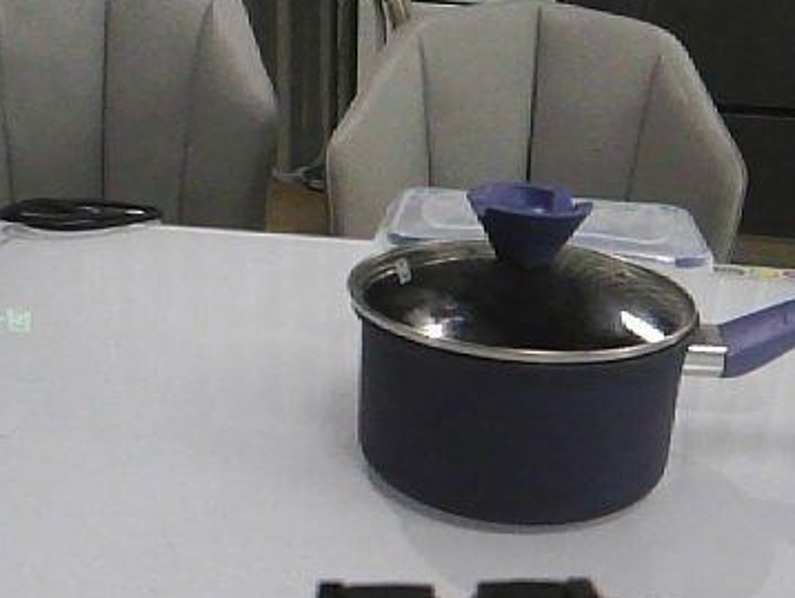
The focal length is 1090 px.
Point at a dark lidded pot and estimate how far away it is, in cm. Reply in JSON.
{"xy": [525, 383], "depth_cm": 47.3}
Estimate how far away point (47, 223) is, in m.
0.904
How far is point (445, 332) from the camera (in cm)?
48.9
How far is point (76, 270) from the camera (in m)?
0.815
